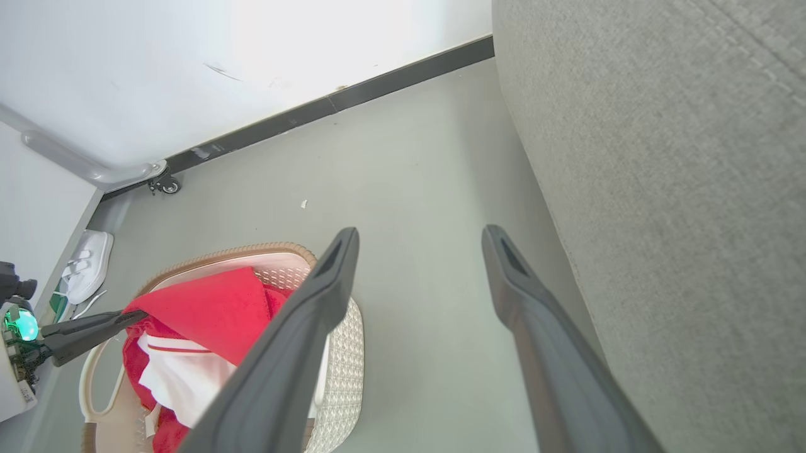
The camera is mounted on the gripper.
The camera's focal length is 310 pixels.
<question>Grasp planning: width of the white shoe near (85, 264) in cm?</question>
<answer>about 7.7 cm</answer>
<question>How far into the scene is the white shoe near (85, 264), counting from the camera in cm?</question>
<answer>about 64.3 cm</answer>
<question>Check the length of the white shoe near (85, 264). Answer in cm.</question>
<answer>about 17.0 cm</answer>
<question>Tell me the distance between the dark skirting strip near (352, 98) and the white shoe near (85, 264). Answer in cm.</question>
<answer>about 68.2 cm</answer>
